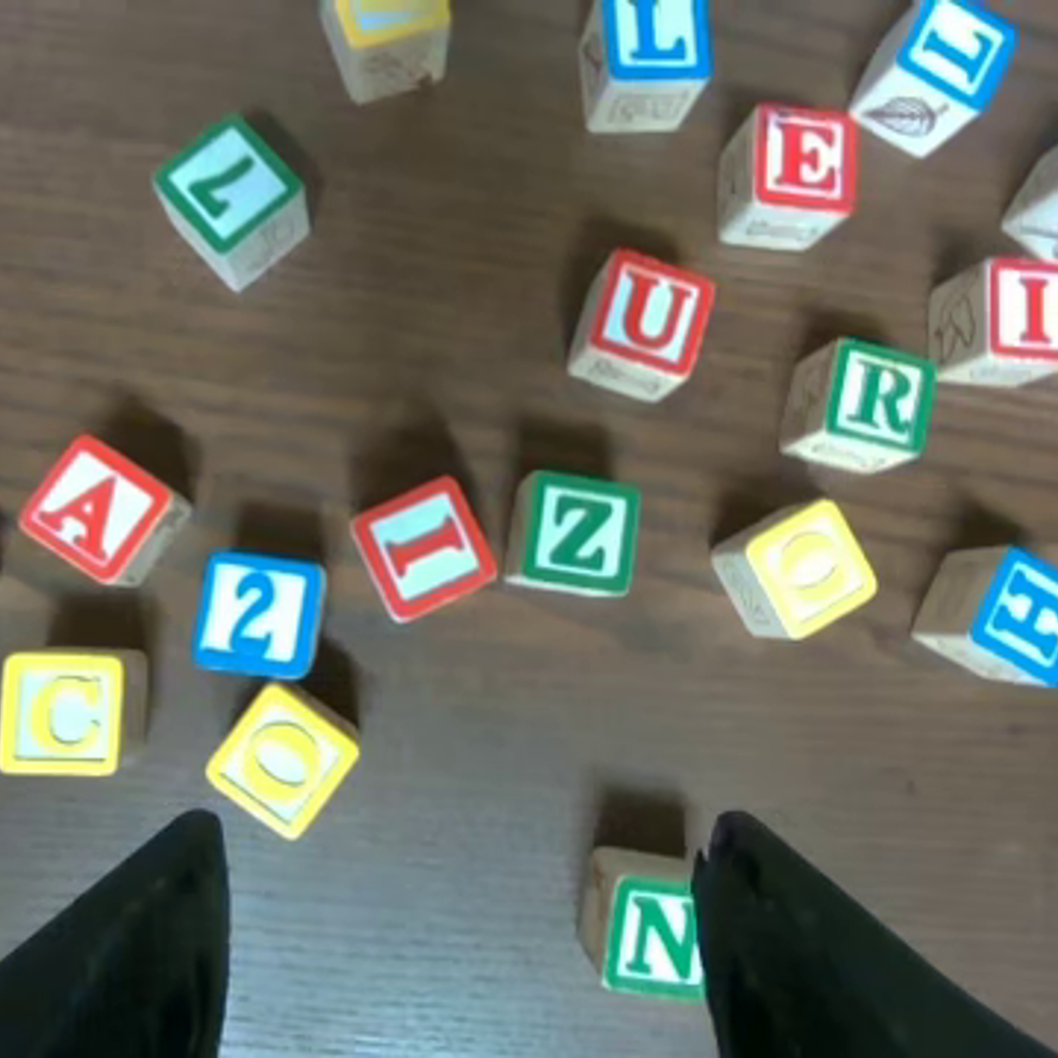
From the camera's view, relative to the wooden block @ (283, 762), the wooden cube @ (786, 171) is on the right.
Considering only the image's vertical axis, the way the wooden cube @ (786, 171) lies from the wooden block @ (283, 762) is up.
